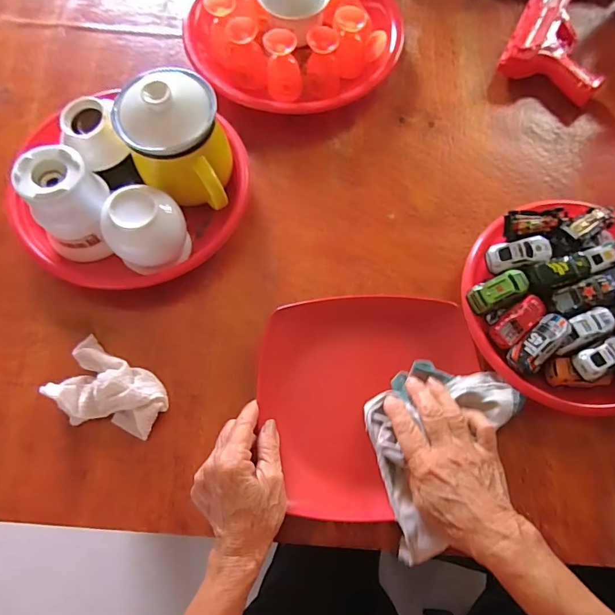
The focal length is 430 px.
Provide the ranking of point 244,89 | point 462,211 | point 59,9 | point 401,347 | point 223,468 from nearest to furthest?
1. point 223,468
2. point 401,347
3. point 462,211
4. point 244,89
5. point 59,9

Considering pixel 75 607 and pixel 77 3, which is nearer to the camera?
pixel 77 3

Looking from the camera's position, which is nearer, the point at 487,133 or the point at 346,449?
the point at 346,449

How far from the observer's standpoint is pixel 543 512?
1.155 ft

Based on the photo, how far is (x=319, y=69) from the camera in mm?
552

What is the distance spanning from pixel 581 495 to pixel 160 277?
0.463 metres

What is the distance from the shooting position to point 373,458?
1.231ft

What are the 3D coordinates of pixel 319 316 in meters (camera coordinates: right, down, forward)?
(0.014, 0.012, 0.429)

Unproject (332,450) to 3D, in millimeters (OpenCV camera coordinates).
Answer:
(24, 134, 380)

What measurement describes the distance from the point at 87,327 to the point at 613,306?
0.518 metres

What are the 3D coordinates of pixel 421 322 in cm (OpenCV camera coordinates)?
(11.7, 1.8, 42.7)

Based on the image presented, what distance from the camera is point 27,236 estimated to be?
47.2 cm

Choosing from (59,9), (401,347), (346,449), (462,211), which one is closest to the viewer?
(346,449)

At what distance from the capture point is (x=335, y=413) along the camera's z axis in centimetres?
39.4

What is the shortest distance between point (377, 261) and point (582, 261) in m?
0.203

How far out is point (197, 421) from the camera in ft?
1.335

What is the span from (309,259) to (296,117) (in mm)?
187

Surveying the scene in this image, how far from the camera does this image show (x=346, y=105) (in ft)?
1.799

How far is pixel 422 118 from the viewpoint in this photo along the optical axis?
54.8 cm

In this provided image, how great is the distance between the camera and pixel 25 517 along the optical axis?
38.3cm

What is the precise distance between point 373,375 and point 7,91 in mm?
549

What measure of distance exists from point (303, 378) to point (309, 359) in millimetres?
20

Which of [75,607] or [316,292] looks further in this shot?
[75,607]
